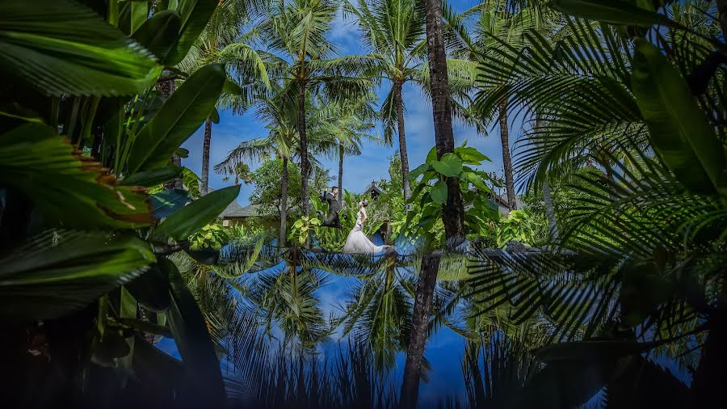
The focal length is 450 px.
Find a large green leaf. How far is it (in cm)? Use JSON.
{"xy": [194, 341], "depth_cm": 181.8}
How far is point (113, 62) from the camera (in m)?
1.714
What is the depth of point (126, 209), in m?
1.714
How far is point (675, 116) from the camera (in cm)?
216.9
